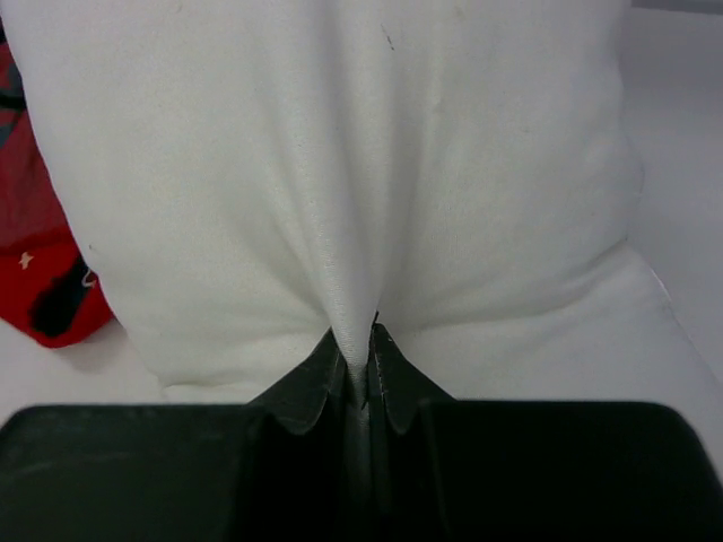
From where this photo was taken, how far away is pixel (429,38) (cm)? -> The distance from the camera to pixel (429,38) is 16.1 cm.
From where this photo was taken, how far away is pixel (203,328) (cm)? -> The distance from the camera to pixel (203,328) is 16.0 cm.
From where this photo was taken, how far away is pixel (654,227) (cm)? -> The distance from the camera to pixel (654,227) is 40.9 cm.
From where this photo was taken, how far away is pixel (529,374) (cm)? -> The distance from the camera to pixel (529,374) is 20.7 cm.
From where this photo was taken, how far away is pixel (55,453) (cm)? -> The distance from the camera to pixel (55,453) is 3.1 cm.
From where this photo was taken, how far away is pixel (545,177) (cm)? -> The distance from the camera to pixel (545,177) is 18.2 cm.
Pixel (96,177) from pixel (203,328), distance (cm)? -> Going straight from pixel (96,177) to pixel (203,328) covers 6.4 cm.
